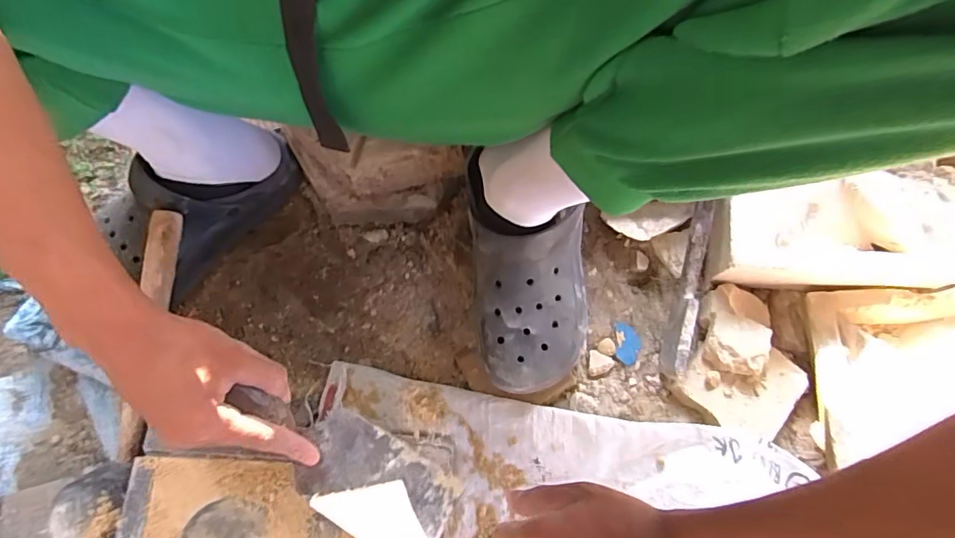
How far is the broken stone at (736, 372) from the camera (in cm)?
53.0
